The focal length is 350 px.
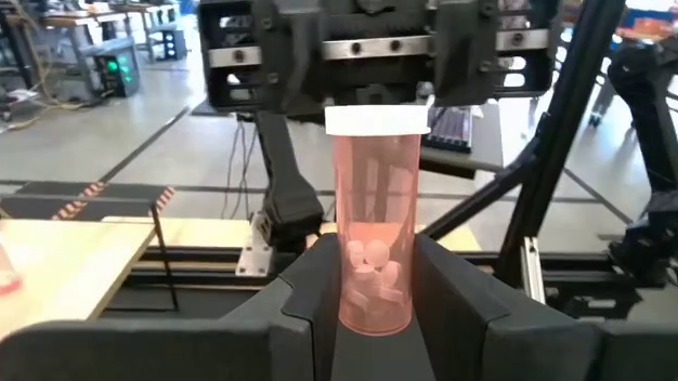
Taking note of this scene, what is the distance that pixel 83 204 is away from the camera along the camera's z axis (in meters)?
2.15

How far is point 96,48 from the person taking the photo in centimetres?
397.1

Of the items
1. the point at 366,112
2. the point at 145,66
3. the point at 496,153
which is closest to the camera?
the point at 366,112

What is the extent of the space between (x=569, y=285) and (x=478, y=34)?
57.8 cm

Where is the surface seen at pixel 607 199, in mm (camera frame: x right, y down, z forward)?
(1942, 67, 2497)

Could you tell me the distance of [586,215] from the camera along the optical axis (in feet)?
7.66

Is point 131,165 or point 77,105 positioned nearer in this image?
point 131,165

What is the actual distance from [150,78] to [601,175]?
5.31 metres

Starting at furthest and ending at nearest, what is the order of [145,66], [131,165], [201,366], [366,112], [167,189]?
[145,66] → [131,165] → [167,189] → [366,112] → [201,366]

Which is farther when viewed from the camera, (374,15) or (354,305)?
(374,15)

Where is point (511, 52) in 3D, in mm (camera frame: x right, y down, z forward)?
(91, -73, 183)

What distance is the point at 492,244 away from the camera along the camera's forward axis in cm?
67.7

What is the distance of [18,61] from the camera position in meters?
3.60

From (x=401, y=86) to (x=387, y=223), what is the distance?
0.13m

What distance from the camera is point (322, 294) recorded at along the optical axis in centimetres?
7.1

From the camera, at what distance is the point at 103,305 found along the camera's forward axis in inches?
13.62

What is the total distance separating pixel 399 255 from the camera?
0.304 feet

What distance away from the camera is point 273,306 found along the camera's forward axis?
0.06 metres

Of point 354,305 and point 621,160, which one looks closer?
point 354,305

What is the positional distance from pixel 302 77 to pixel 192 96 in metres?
4.55

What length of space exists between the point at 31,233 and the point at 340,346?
0.41m

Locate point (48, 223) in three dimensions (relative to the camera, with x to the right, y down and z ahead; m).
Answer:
(-0.369, 0.042, 0.443)

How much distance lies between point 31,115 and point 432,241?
15.052 feet
